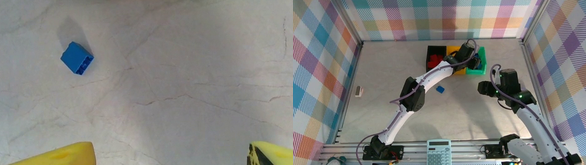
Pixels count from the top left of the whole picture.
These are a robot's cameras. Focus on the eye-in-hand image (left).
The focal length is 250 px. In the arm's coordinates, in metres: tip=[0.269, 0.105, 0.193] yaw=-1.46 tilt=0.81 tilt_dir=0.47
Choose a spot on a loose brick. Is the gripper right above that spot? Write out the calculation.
Loose brick: at (77, 59)
Spot straight below the gripper: (232, 141)
Gap right in the image ≈ -0.200 m
Gap up in the image ≈ 0.109 m
Image right, in the arm's axes = (cos(yaw), sin(yaw)) = (cos(-1.46), sin(-1.46)) = (0.111, -0.994)
Image up, in the arm's axes = (-sin(yaw), cos(yaw)) = (0.994, 0.111)
Move = gap right × image right + gap up × image up = -0.200 × (0.111, -0.994) + 0.109 × (0.994, 0.111) = (0.086, 0.211) m
Goal = tip + move = (0.269, 0.105) + (0.086, 0.211) = (0.355, 0.316) m
Length of the move = √(0.086² + 0.211²) = 0.228 m
Lined up (within 0.02 m)? 0.228 ≥ 0.02, so no
